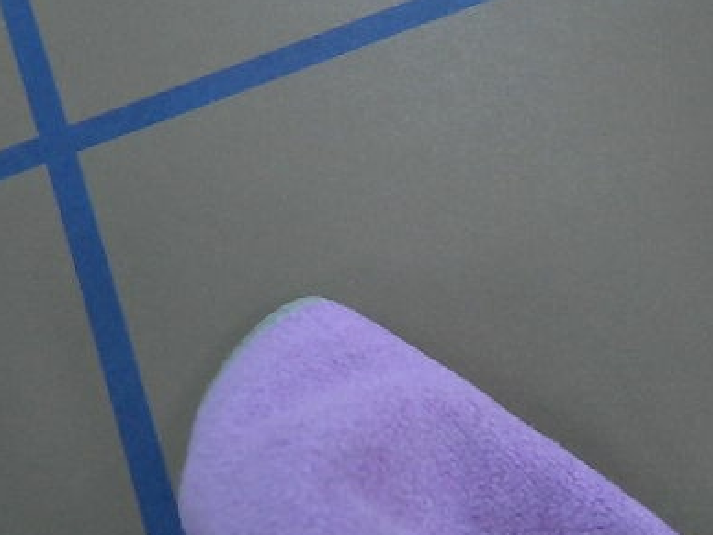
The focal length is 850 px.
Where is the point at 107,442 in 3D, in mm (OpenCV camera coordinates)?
(-70, 49, 242)

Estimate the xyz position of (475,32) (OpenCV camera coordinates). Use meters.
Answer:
(0.038, -0.075, 0.268)

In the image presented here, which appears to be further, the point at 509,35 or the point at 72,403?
the point at 509,35

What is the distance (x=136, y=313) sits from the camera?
252 millimetres

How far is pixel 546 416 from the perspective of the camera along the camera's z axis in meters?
0.233

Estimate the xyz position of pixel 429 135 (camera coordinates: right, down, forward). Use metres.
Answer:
(0.022, -0.041, 0.260)

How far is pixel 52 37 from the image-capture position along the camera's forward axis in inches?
11.08

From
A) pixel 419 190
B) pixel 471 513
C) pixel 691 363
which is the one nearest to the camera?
pixel 471 513

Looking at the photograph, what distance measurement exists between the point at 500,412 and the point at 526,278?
0.048 meters

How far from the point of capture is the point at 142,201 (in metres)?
0.262

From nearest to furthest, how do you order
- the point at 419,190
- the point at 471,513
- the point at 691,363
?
the point at 471,513, the point at 691,363, the point at 419,190

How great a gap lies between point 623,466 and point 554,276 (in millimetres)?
55

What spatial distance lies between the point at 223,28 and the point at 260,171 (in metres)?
0.053

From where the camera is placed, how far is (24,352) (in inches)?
9.91

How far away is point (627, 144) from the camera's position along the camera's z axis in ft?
0.830

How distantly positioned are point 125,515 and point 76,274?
0.072 m

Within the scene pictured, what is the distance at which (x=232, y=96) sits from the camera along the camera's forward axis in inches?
10.61

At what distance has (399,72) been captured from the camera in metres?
0.267

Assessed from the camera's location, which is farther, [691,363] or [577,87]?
[577,87]

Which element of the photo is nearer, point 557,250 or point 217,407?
point 217,407

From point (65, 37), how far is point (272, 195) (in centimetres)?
9.1

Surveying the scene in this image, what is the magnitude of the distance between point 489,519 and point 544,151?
0.111 meters

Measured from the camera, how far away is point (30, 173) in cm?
26.8
